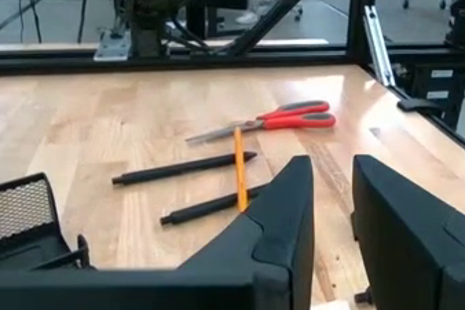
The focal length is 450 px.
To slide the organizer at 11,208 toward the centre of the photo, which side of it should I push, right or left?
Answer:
left
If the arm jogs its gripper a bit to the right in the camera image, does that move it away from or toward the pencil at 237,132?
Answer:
away from
